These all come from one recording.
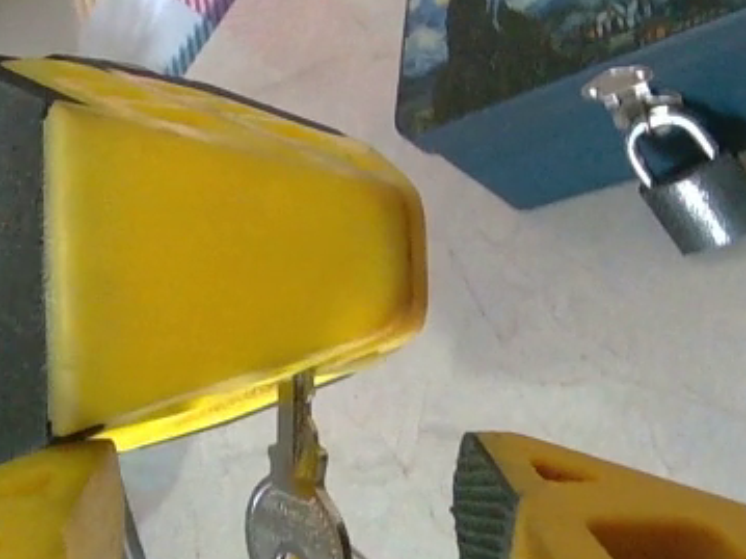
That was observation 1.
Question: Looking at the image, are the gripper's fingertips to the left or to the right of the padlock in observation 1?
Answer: left

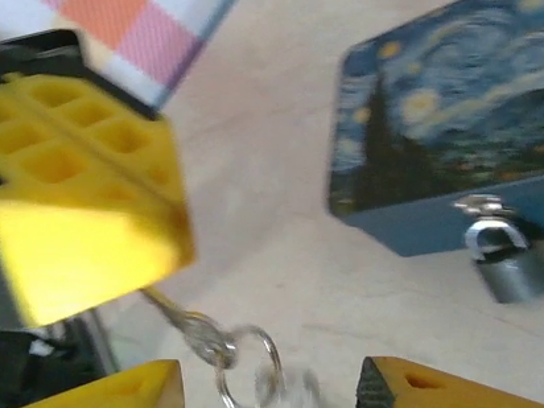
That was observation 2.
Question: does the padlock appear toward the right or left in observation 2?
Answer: right

